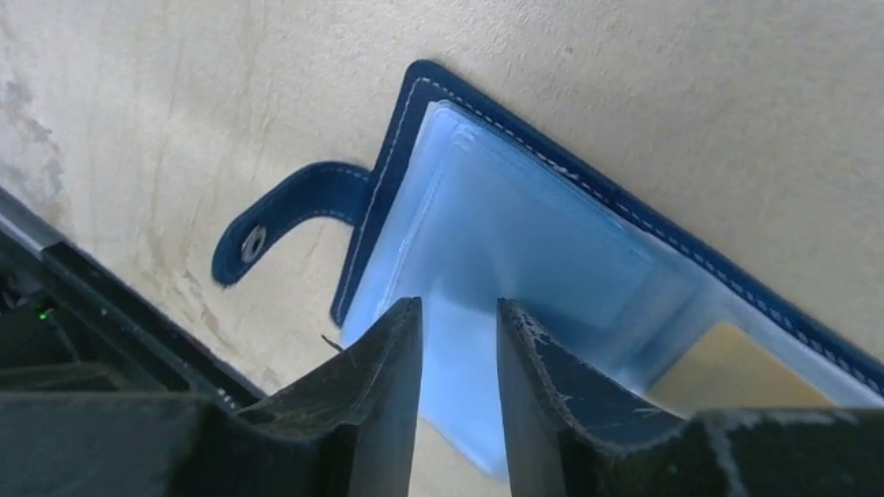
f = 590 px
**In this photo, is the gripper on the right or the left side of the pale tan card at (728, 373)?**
left

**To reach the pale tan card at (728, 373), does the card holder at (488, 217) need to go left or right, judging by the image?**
right

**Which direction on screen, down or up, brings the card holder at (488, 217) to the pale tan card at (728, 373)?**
down

